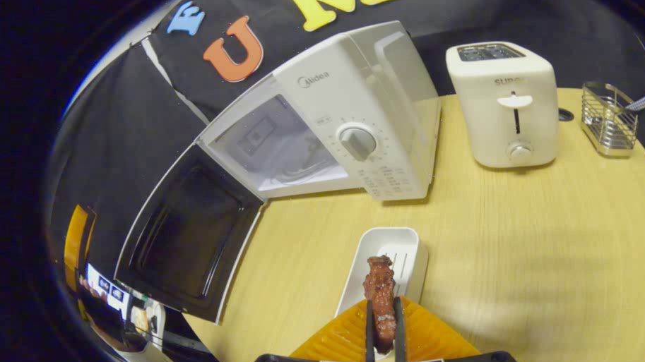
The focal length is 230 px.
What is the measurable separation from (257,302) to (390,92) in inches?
16.57

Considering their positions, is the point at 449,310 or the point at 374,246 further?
the point at 374,246

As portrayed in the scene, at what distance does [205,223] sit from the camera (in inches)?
17.42

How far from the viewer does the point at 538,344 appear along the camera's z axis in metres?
0.073

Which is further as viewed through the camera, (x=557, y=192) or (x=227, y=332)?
(x=227, y=332)

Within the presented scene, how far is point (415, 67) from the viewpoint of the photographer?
298mm

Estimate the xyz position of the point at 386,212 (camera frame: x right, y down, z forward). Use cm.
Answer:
(9.2, 5.2, 31.6)

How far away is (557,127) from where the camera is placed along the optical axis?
152mm

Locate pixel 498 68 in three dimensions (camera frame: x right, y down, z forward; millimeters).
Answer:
(162, -143, 149)

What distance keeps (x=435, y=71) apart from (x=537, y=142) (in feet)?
1.395

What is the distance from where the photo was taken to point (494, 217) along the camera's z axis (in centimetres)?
20.5

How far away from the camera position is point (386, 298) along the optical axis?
113 millimetres

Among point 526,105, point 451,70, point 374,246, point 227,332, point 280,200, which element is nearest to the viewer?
point 526,105

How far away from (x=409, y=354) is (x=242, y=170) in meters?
0.515

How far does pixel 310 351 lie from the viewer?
0.070 m

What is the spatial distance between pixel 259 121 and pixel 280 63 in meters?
0.493

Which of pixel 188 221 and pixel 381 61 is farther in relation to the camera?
pixel 188 221

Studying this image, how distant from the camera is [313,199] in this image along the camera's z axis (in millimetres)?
455

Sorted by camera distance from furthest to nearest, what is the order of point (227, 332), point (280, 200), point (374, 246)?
point (280, 200) → point (227, 332) → point (374, 246)

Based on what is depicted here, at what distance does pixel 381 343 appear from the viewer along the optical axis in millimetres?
83

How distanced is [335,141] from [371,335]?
214mm

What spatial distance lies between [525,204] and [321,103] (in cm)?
26.8

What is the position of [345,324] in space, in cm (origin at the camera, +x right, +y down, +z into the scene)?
(0.7, 8.3, 9.4)
